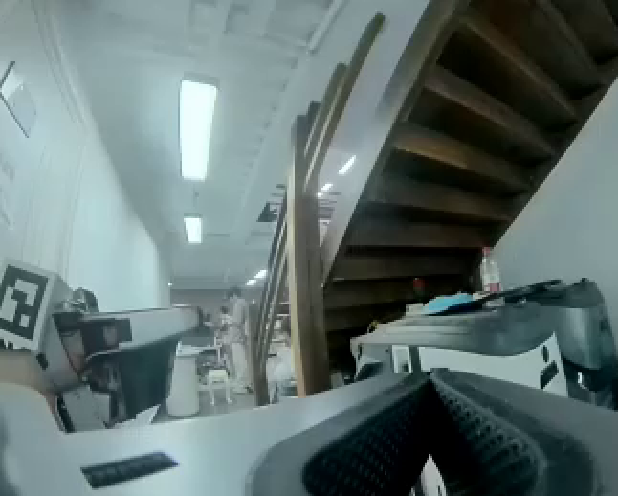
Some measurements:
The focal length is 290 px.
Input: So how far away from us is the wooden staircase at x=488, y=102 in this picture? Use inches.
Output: Relative to the camera, the wooden staircase at x=488, y=102 sits at a depth of 42.0 in.
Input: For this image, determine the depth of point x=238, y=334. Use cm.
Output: Along the camera's viewing axis, point x=238, y=334 is 429.3 cm out.
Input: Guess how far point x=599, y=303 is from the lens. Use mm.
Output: Point x=599, y=303 has a depth from the camera of 915 mm.
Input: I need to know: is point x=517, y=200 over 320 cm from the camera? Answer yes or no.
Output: No
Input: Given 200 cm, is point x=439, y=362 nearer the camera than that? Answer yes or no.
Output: Yes
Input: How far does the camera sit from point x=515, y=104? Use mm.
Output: In this image, the depth of point x=515, y=104 is roughly 1130 mm.
